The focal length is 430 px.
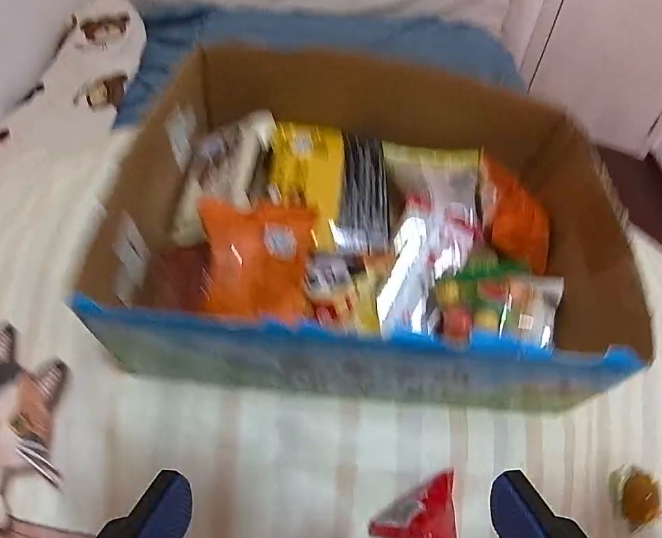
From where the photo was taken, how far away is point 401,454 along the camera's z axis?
0.765 ft

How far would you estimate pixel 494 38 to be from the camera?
137.5 centimetres

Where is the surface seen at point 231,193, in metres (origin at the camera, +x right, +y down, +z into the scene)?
(-0.073, -0.057, 0.307)

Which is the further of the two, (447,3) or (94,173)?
(447,3)

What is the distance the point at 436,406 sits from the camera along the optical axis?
0.810ft

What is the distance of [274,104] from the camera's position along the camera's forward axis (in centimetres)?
36.0

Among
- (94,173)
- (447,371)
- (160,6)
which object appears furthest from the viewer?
(160,6)

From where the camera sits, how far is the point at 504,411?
9.83 inches

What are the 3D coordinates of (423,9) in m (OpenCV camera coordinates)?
(0.339, -1.008, 1.385)

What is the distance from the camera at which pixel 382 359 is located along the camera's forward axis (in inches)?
7.85

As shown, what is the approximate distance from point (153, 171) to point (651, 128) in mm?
2413

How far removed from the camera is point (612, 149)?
1.87 meters

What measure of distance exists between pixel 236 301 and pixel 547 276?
0.25m

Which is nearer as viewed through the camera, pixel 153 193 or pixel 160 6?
pixel 153 193

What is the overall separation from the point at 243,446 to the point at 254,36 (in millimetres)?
1345

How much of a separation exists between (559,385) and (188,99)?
1.107 feet

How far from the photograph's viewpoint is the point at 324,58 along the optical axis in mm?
328

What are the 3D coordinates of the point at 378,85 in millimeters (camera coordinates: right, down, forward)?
(40, -160, 343)

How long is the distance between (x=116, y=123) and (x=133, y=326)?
0.99m

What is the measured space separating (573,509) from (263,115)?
0.40 meters

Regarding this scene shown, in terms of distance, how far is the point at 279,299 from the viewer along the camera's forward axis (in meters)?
0.25

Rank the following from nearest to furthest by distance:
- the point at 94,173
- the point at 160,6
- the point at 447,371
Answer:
the point at 447,371, the point at 94,173, the point at 160,6

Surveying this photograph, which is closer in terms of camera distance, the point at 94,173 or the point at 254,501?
the point at 254,501
